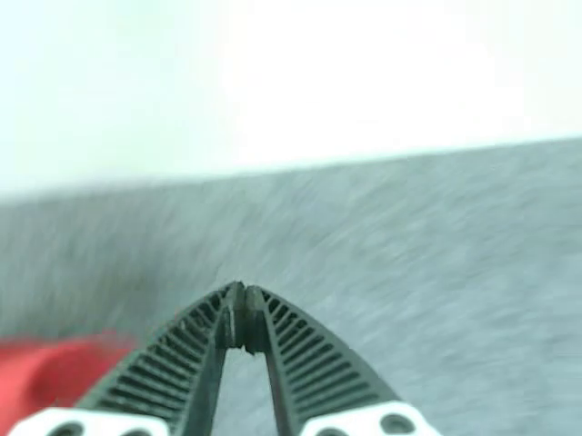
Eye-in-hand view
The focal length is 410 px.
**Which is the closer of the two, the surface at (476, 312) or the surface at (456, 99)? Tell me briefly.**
The closer one is the surface at (476, 312).

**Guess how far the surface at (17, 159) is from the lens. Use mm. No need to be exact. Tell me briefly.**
It's about 405 mm away.

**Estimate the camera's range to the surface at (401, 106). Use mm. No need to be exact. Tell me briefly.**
361 mm.

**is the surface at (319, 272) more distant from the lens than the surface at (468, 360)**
yes

